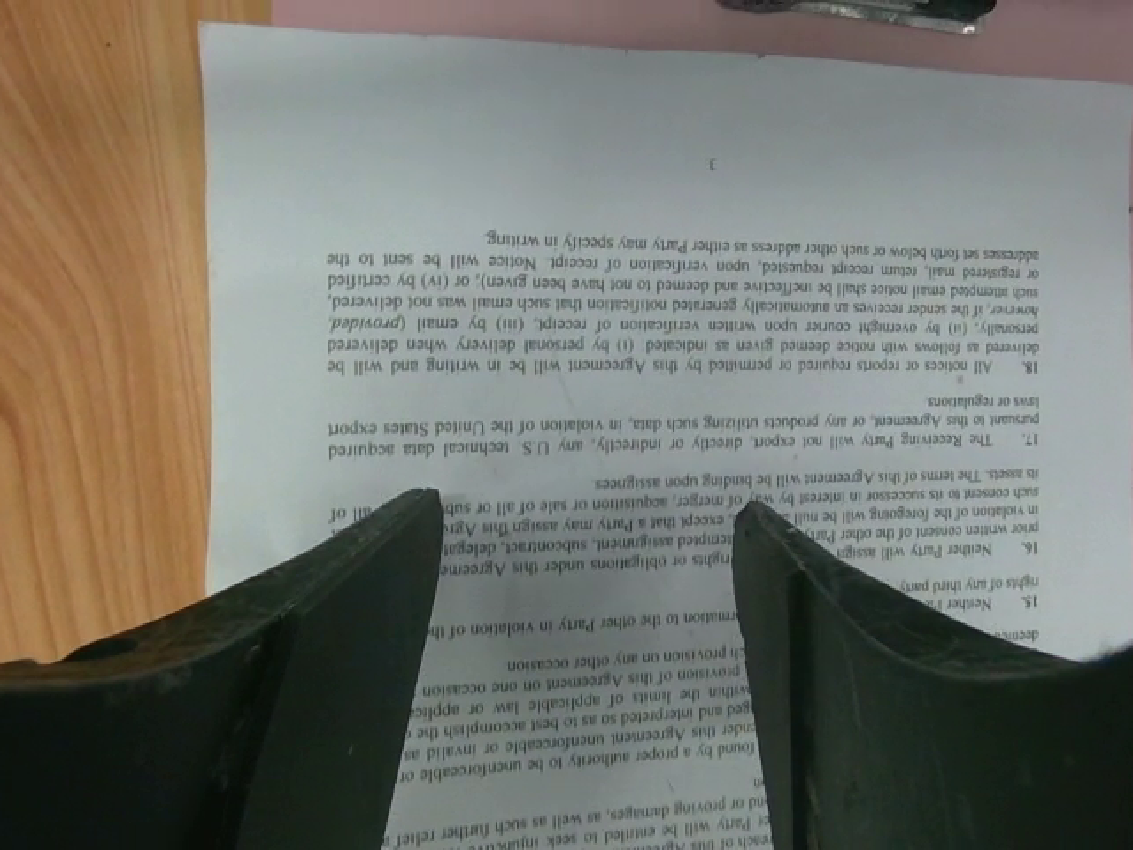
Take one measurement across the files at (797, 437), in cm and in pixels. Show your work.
Actual size ≈ 21.2 cm
Endpoints: (211, 437), (1132, 437)
Size in pixels = 1132 − 211 = 921 px
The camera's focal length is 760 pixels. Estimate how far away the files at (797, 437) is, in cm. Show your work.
Depth = focal length × actual size ÷ size in pixels = 760 × 21.2 ÷ 921 = 17.5 cm
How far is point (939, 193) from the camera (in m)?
0.18
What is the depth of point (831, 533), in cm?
17.3
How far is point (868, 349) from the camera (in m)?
0.17
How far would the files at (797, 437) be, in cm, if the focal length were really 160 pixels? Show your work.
Depth = focal length × actual size ÷ size in pixels = 160 × 21.2 ÷ 921 = 3.7 cm
